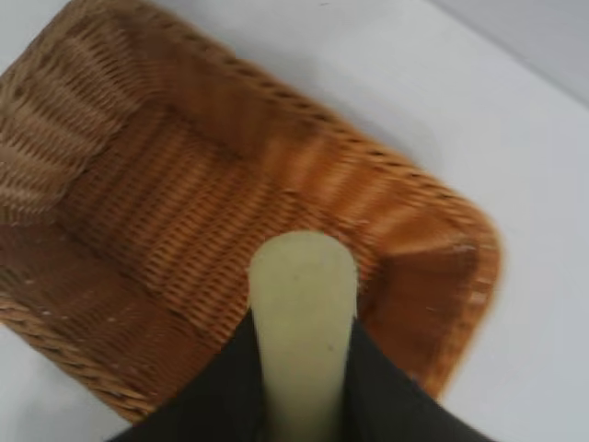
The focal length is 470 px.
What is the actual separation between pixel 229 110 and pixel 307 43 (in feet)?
0.30

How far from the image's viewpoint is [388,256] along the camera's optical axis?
0.31 m

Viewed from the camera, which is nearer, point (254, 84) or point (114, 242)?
point (254, 84)

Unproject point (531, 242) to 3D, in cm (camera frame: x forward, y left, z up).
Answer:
(31.9, -15.7, -2.1)

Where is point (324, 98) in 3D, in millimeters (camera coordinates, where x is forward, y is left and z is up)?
(324, -18, 77)

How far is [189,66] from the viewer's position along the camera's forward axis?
0.864ft

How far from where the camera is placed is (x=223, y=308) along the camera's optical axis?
0.30 m

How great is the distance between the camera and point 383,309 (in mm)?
294

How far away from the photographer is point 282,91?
9.59 inches

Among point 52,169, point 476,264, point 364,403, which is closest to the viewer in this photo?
point 364,403

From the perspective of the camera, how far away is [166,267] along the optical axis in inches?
11.82

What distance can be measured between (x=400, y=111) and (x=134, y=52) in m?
0.17

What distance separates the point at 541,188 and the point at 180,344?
0.842 ft

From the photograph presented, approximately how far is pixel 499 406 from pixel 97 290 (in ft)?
0.84

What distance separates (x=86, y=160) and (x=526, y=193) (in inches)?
11.54

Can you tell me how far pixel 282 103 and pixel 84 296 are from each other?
0.495 ft

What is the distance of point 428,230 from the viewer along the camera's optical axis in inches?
10.45

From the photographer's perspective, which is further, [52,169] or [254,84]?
[52,169]

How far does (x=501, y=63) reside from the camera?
337 mm

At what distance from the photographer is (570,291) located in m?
0.32

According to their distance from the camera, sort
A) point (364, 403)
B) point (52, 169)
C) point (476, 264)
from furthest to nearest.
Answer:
point (52, 169), point (476, 264), point (364, 403)

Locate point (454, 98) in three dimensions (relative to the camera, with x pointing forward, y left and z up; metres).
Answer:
(0.330, -0.109, 0.078)

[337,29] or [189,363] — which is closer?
[189,363]
